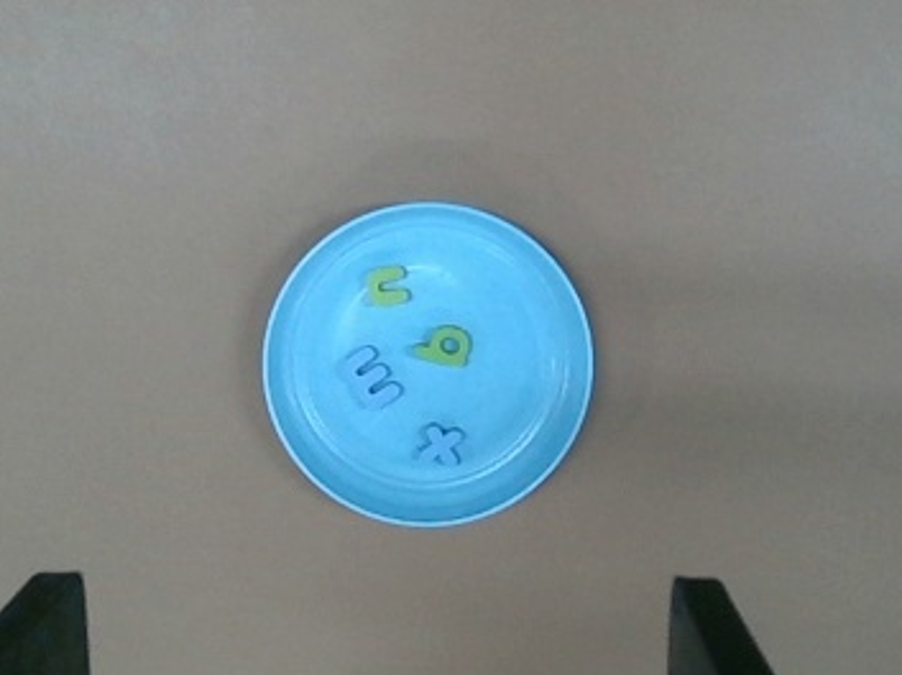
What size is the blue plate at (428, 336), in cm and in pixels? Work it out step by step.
Real size ~ 19.9 cm
Opposite edges: (264, 364), (591, 364)
Apparent size = 591 - 264 = 327 px
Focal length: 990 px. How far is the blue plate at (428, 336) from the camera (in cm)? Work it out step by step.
Distance from the camera = focal length * real size / apparent size = 990 * 19.9 / 327 = 60.2 cm
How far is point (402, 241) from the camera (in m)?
0.609
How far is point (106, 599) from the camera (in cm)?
63.5
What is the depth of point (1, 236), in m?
0.609
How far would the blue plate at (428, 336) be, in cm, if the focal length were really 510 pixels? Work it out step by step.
Distance from the camera = focal length * real size / apparent size = 510 * 19.9 / 327 = 31.0 cm
